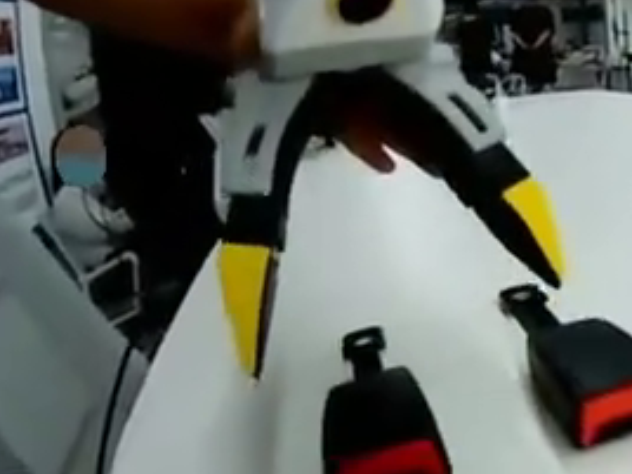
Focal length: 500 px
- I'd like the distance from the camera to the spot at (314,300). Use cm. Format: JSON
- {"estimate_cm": 40.4}
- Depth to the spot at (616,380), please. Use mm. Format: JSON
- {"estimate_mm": 165}
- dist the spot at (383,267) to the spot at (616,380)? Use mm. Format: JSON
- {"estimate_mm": 269}
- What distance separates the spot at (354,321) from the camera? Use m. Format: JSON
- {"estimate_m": 0.349}
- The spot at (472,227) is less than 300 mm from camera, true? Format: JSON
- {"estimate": false}
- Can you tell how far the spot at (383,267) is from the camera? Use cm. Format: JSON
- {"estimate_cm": 42.5}
